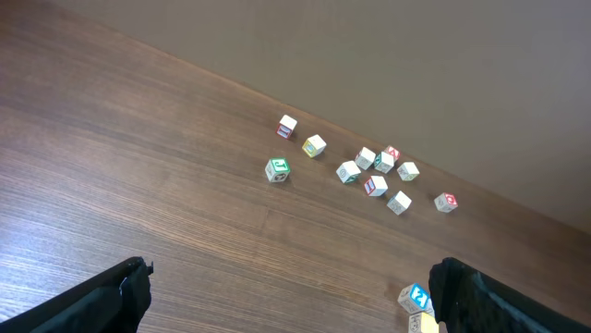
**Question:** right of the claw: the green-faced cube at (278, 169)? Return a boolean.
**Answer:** False

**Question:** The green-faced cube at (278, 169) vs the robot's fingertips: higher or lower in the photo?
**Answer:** In the photo, the green-faced cube at (278, 169) appears higher than the robot's fingertips.

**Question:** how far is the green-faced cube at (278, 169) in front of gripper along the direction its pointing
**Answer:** 38.2 centimeters in the pointing direction.

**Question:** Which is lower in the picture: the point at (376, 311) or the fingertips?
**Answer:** In the picture, the point at (376, 311) appears lower than the fingertips.

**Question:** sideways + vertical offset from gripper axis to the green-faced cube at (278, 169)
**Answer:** It's 3.0 centimeters to the left and 15.5 centimeters down.

